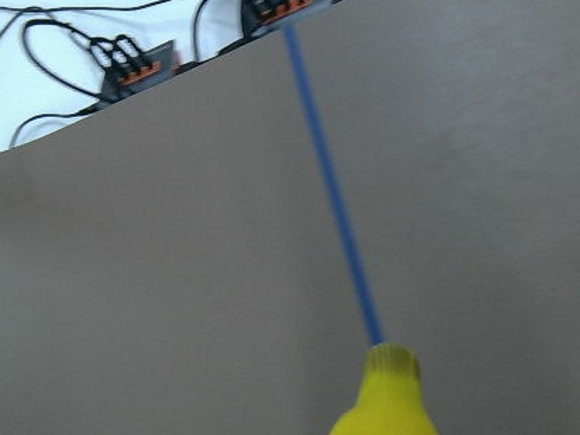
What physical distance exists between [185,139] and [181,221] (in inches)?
2.77

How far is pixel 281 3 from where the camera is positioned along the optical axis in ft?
2.02

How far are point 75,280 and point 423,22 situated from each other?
0.35m

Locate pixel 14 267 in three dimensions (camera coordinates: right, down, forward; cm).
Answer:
(-24.6, 4.5, 58.1)

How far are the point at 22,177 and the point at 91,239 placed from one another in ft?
0.34

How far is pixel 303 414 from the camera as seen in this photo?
1.470 ft

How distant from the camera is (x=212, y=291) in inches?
19.69

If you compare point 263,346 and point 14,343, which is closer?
point 263,346

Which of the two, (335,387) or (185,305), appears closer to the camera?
(335,387)

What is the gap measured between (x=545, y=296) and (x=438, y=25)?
0.705ft

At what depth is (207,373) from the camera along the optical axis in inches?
19.09

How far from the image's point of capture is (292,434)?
448 mm

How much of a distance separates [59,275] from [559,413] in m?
0.41

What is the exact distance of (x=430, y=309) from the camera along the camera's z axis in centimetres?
43.2

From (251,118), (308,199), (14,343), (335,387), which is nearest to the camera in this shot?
(335,387)

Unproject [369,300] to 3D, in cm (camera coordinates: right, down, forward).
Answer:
(5.6, 5.9, 45.0)

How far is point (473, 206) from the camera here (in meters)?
0.44

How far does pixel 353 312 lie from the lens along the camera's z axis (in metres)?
0.45

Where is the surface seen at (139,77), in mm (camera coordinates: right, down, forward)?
(-152, -143, 667)

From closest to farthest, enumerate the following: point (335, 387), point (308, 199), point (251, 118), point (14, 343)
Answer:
point (335, 387)
point (308, 199)
point (251, 118)
point (14, 343)

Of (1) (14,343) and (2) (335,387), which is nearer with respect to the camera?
(2) (335,387)

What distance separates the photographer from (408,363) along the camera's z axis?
16.5 centimetres

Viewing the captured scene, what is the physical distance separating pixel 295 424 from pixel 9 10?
2.150 ft
